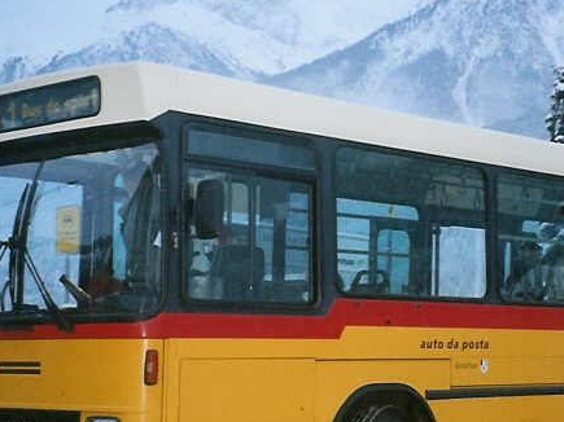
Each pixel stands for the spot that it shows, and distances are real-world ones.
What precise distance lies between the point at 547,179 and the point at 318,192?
109 inches

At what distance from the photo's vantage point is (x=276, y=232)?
8124 millimetres

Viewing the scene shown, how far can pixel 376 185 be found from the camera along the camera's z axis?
8848 mm

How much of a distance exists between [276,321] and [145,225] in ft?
3.52

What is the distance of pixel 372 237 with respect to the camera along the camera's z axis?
8.72 metres

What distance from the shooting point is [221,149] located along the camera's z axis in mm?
7897

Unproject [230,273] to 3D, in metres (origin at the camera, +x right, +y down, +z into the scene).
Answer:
(-0.32, 0.39, 7.82)

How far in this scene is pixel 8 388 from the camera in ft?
26.1

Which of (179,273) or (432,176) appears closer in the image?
(179,273)

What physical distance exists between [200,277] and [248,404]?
2.77 ft

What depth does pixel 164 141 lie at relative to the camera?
7.61m

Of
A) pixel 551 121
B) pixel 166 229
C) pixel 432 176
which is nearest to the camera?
pixel 166 229

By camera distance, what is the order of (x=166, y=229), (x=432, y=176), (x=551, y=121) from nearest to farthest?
(x=166, y=229) → (x=432, y=176) → (x=551, y=121)

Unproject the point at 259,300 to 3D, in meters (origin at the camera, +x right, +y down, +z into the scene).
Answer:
(-0.14, 0.56, 7.94)

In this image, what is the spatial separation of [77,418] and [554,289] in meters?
4.37

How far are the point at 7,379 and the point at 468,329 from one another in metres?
3.38

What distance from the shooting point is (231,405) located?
302 inches

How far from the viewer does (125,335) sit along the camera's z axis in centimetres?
738

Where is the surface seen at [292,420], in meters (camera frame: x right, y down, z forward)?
(0.06, 1.32, 7.99)

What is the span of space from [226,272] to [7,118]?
184 centimetres

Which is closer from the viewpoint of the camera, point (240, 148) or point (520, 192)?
point (240, 148)

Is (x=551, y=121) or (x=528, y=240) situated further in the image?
(x=551, y=121)

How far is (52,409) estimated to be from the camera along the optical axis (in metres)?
7.67
